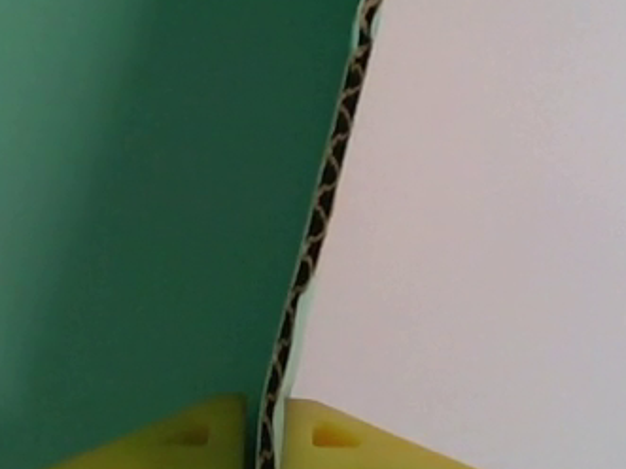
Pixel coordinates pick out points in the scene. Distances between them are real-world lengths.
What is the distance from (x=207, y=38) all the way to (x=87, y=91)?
2.2 cm

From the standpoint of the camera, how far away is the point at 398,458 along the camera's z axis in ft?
0.256

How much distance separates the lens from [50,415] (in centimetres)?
11.7

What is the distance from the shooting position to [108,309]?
0.119 meters

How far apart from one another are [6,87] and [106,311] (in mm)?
40

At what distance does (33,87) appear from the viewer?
4.59 inches

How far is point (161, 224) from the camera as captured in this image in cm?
12.0

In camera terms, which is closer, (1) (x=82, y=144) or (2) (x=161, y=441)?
(2) (x=161, y=441)

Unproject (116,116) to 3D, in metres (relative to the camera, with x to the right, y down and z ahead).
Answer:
(-0.033, -0.020, 0.119)

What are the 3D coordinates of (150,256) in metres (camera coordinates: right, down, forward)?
(-0.027, 0.003, 0.120)

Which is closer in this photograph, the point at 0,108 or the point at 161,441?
the point at 161,441

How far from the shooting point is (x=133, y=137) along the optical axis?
0.120m

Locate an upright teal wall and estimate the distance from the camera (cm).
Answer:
(16, 74), 11.6 cm

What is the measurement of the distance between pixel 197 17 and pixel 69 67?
0.023 metres

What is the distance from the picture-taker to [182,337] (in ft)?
0.393

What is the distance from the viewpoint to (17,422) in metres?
0.117
